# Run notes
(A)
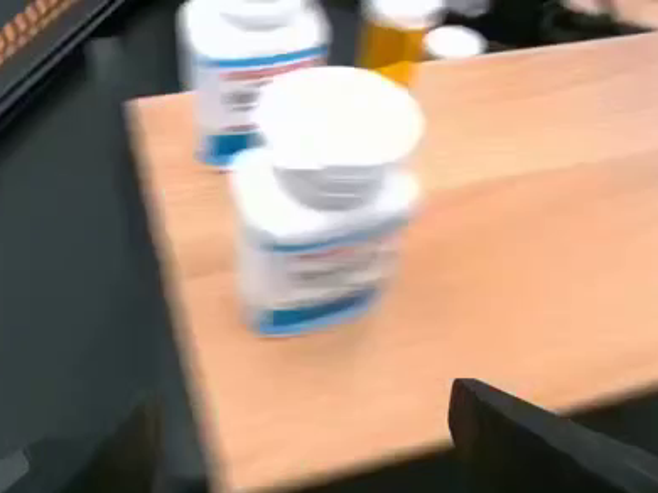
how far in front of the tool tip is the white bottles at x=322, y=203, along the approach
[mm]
50 millimetres
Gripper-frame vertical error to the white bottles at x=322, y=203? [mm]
32 millimetres up
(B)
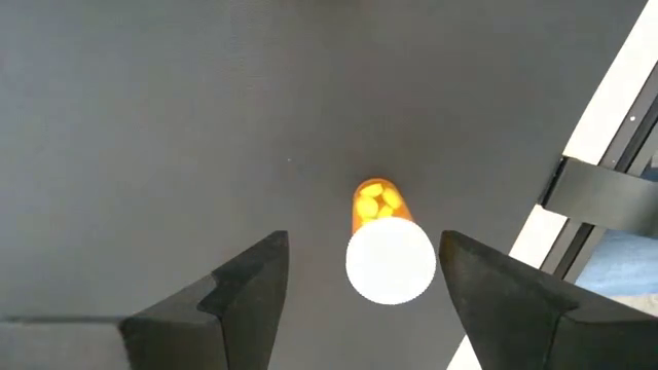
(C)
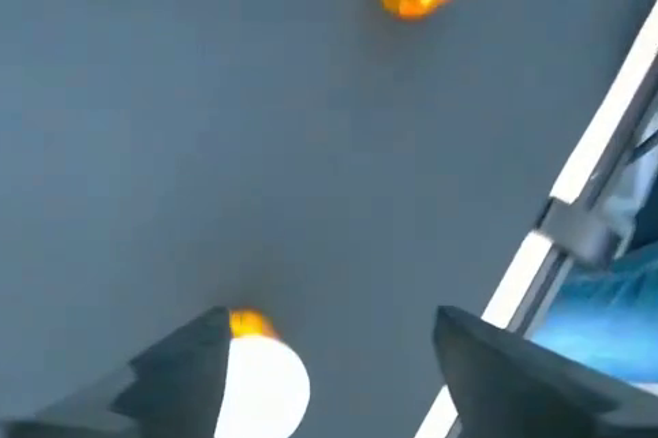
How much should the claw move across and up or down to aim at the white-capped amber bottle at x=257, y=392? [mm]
22 millimetres left / 56 millimetres down
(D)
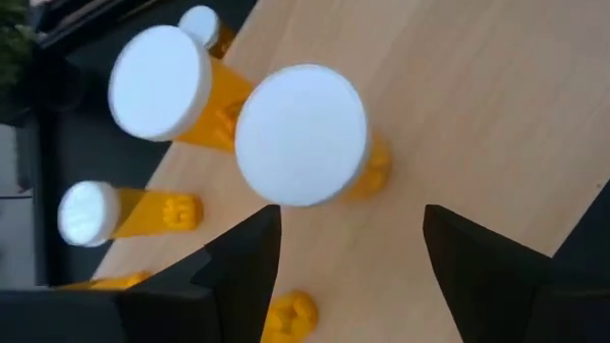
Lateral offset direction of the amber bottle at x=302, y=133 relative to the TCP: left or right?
Left
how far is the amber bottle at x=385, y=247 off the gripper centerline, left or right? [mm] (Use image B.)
5 millimetres right
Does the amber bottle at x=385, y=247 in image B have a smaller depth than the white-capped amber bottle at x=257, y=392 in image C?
Yes
